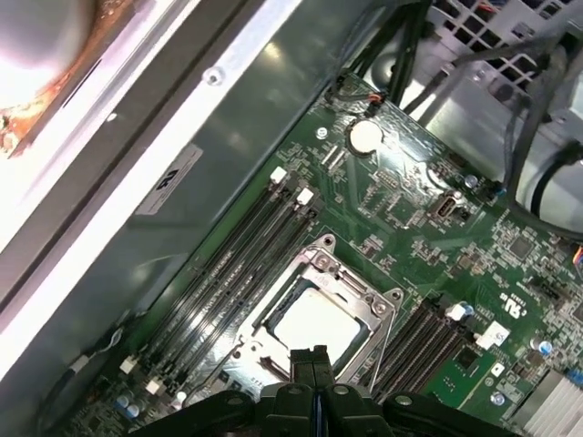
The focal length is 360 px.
1. How much distance lies between the point at x=105, y=66 and the point at x=547, y=236, point to point? Measure in mm. No need to be exact. Tell me briefly.
Straight line: 324 mm.
2. Which is closest to the camera between the point at x=576, y=174 and the point at x=164, y=56? Tell me briefly.
Should be the point at x=164, y=56.
3. distance camera the point at x=547, y=236
Measure in mm. No need to be exact. Tell me briefly.
Roughly 231 mm.
4. Say whether the point at x=76, y=69 is located less than 400 mm from the camera that shot this. Answer yes or no.
yes
5. Depth to the point at x=532, y=172, please. Measure in mm. No need to be exact. Tell me briefly.
Depth: 244 mm.
6. how far the point at x=532, y=172 from the point at x=164, y=56
Measure in mm. No need to be exact. Answer in a sentence.
It comes to 253 mm.
